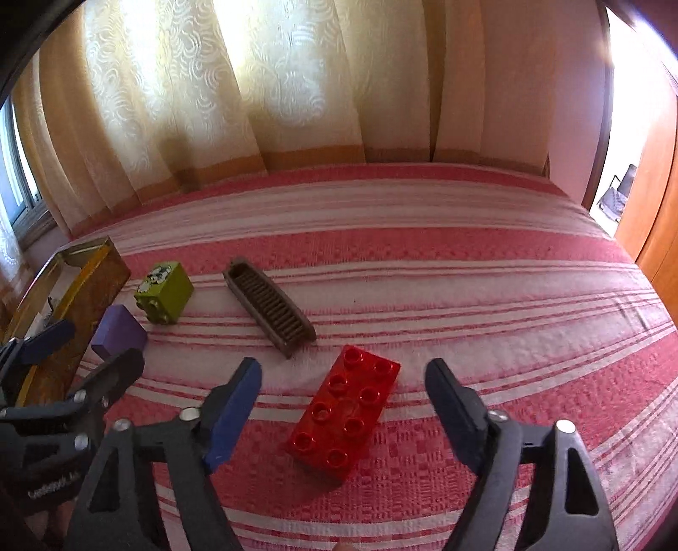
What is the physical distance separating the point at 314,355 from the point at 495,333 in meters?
0.118

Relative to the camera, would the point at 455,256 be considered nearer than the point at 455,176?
Yes

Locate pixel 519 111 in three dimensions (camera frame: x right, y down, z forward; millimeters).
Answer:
(283, -289, 266)

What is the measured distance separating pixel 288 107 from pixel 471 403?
0.377m

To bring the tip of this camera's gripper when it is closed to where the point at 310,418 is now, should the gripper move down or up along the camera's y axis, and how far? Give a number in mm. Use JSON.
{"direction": "down", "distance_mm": 19}

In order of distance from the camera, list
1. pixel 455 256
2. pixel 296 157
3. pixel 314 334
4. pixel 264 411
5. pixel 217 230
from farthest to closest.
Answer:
pixel 296 157, pixel 217 230, pixel 455 256, pixel 314 334, pixel 264 411

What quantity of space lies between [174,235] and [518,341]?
0.360 m

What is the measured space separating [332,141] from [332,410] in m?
0.349

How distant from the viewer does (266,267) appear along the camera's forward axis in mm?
207

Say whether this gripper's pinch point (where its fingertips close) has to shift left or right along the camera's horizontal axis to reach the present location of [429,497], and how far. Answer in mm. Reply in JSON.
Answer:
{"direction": "right", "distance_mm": 40}

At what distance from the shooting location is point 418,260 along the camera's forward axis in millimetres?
201

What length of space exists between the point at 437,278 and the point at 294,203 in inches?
7.14

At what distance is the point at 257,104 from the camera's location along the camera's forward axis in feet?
0.928

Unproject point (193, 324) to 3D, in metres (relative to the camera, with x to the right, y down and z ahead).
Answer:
(-0.110, 0.024, 0.170)

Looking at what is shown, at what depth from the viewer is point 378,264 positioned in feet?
0.654

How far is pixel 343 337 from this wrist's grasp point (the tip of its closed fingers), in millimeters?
29

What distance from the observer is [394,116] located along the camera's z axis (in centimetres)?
30.4

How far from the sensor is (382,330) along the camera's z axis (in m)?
0.158

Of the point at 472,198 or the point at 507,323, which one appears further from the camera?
the point at 472,198

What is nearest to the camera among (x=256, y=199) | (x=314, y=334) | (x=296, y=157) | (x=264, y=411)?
(x=264, y=411)

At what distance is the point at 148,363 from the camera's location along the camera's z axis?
14.7cm

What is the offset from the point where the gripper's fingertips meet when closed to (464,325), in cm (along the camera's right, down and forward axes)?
(7.8, -1.5, 2.6)

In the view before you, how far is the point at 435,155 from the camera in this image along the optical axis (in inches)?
13.69

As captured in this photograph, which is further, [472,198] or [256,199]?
[256,199]

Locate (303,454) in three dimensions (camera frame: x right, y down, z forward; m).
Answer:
(-0.016, 0.068, 0.094)

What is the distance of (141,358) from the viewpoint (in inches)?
4.15

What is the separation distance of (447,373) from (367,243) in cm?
14.9
